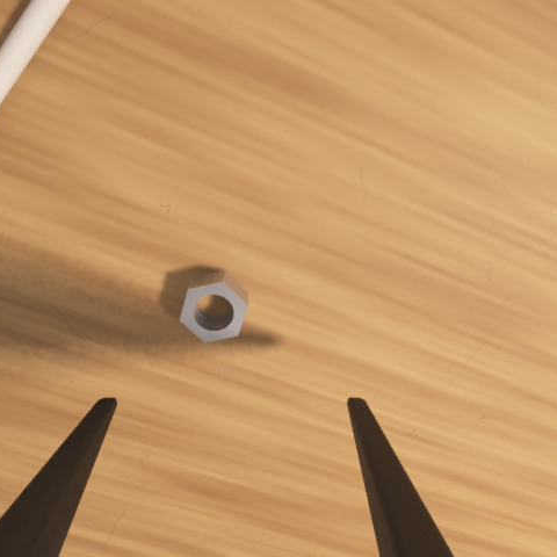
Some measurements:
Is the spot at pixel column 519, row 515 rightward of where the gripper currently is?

Yes

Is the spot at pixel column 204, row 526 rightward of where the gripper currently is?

No

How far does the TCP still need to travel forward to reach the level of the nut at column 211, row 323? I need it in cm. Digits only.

2.3

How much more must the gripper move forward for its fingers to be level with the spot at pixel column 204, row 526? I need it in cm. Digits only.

2.4

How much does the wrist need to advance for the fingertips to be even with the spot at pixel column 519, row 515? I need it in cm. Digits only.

2.8

